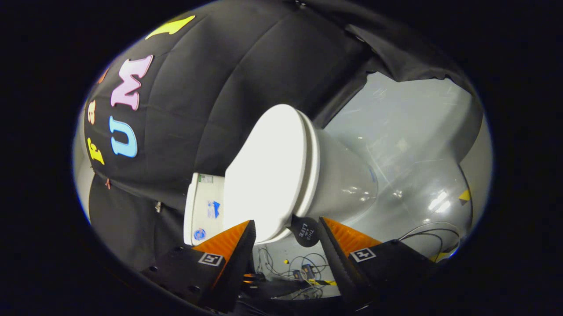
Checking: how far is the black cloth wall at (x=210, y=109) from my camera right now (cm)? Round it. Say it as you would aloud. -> Fifty-nine centimetres
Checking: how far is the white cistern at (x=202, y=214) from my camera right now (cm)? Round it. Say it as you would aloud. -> Forty-four centimetres
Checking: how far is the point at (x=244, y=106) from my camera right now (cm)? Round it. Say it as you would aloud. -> Sixty-two centimetres
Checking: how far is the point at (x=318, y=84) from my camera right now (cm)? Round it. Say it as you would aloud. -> Fifty-nine centimetres
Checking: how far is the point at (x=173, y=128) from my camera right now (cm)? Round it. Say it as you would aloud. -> Sixty centimetres
